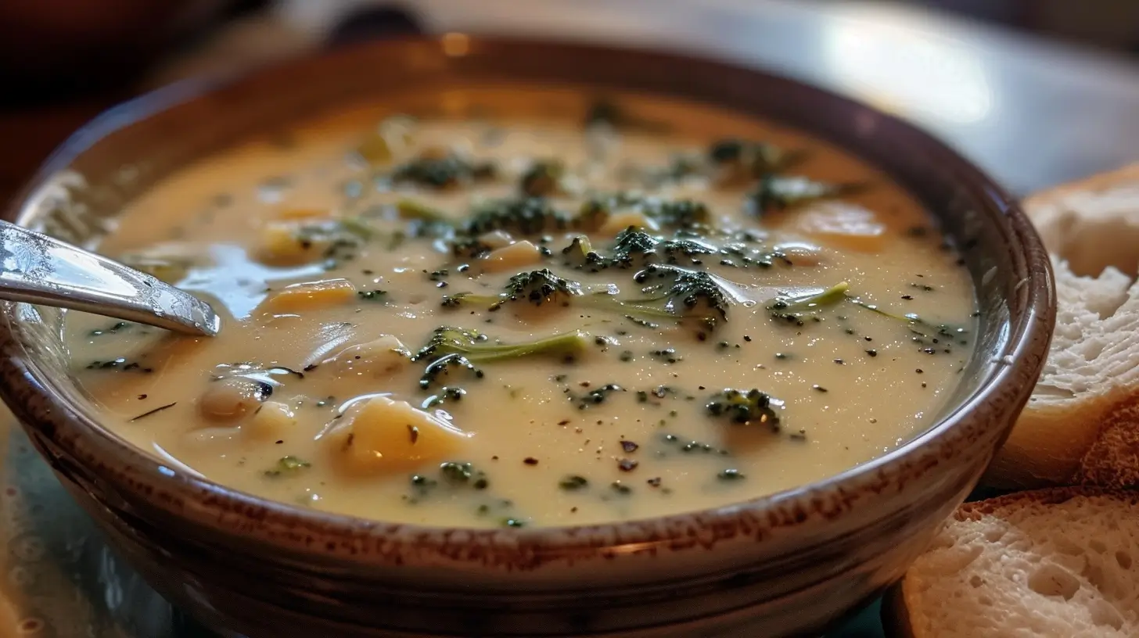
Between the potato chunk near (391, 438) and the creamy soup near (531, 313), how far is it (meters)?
Looks like 0.040 m.
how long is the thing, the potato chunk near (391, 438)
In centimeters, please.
Around 2.0 cm long.
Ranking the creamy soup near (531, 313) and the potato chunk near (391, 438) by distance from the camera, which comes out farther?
The creamy soup is the farther one.
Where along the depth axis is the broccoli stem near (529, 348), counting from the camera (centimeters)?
I'd estimate 22.9 cm.
